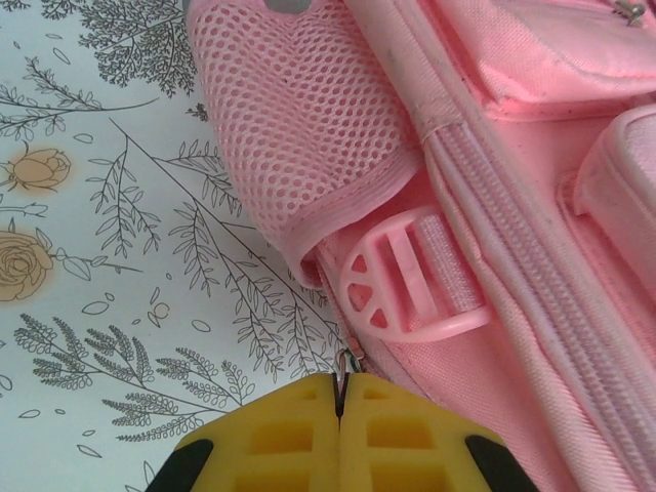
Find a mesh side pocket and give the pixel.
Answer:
(298, 123)

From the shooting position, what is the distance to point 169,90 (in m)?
0.18

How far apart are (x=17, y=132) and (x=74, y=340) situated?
8.7 cm

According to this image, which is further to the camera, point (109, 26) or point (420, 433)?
point (109, 26)

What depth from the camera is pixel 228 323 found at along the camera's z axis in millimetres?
165

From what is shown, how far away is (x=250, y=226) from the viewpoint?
0.585 ft

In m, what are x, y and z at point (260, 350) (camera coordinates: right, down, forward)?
(-0.030, 0.043, 0.167)

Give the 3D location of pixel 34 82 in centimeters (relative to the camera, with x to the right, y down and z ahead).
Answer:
(-12.4, -6.9, 16.6)

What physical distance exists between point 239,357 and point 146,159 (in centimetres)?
9.4

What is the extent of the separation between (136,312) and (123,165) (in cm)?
6.2

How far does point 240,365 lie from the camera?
16.3cm

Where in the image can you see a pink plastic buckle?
[410, 282]

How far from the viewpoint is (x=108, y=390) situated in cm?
14.8

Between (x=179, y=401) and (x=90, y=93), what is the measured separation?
0.14m

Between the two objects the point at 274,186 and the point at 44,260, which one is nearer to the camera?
the point at 274,186

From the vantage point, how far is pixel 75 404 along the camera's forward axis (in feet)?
0.47

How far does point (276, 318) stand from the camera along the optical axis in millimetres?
172

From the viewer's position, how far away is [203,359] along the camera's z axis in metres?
0.16

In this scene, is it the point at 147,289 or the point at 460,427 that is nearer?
the point at 460,427
